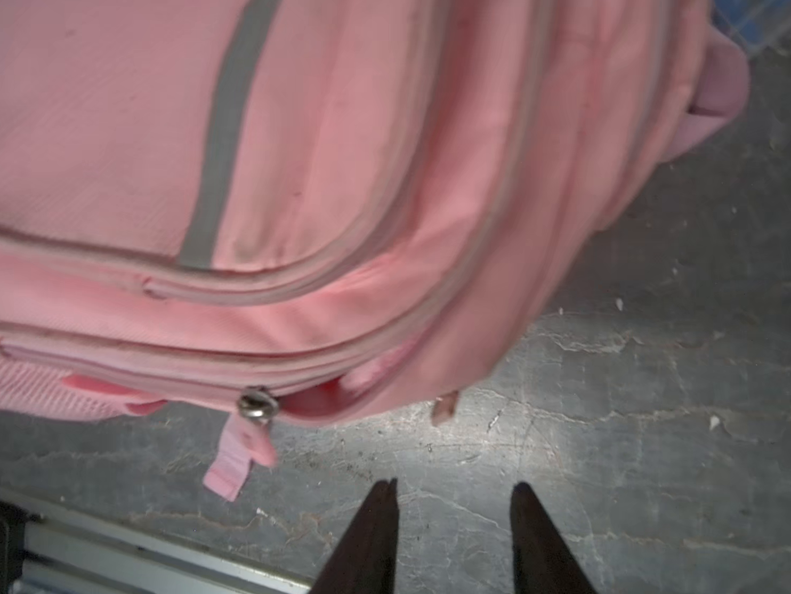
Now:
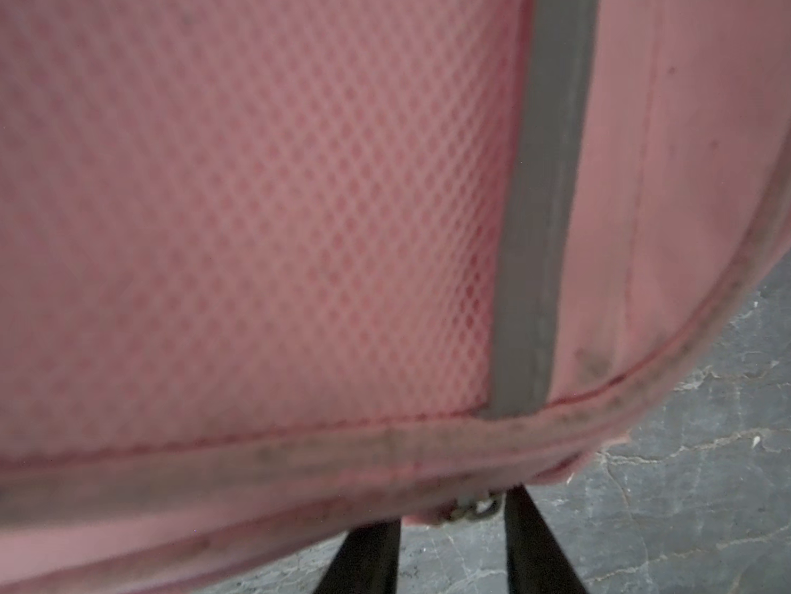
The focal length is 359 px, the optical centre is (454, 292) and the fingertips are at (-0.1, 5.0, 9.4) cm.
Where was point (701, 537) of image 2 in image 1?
[660, 525]
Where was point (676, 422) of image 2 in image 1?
[600, 385]
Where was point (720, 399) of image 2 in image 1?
[652, 367]
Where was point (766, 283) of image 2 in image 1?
[683, 250]
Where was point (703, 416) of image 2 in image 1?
[633, 383]
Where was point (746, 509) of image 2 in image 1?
[721, 506]
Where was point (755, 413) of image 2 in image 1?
[704, 389]
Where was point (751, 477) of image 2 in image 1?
[719, 466]
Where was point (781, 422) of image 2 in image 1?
[747, 405]
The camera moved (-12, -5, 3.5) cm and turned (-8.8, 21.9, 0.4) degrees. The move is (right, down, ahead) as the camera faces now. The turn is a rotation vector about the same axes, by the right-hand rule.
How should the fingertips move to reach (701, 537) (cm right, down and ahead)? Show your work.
In image 1: (660, 525)
Lens distortion: small
With the camera's turn undone = (660, 525) rotated by (8.8, -21.9, -0.4) degrees = (497, 430)
Disparity in x = 497 - 701 = -204 px
Pixels from centre = 497 - 454 = 43 px
Depth = (focal length * move right - pixels from centre * move ahead) / disparity = (359 * (-12) - 43 * 3.5) / (-204) = (-4308 - 150.5) / (-204) = -4458.5 / (-204) = 21.9 cm
Right of the camera: about 15.2 cm
Down from the camera: about 14.0 cm
From the fingertips = (right, down, depth) - fingertips = (15.2, 14.0, 21.9) - (-0.1, 5.0, 9.4) = (15.3, 9.0, 12.5) cm
If I closed now, would that point be between the fingertips? no
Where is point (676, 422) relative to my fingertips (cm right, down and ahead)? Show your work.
In image 1: (600, 385)
Lens distortion: small
With the camera's turn undone = (600, 385) rotated by (8.8, -21.9, -0.4) degrees = (454, 322)
Disparity in x = 454 - 676 = -222 px
Pixels from centre = 454 - 454 = 0 px
Depth = (focal length * move right - pixels from centre * move ahead) / disparity = (359 * (-12) - 0 * 3.5) / (-222) = (-4308 - 0) / (-222) = -4308 / (-222) = 19.4 cm
Right of the camera: about 12.1 cm
Down from the camera: about 6.6 cm
From the fingertips = (right, down, depth) - fingertips = (12.1, 6.6, 19.4) - (-0.1, 5.0, 9.4) = (12.2, 1.6, 10.0) cm
If I closed now, would that point be between the fingertips? no
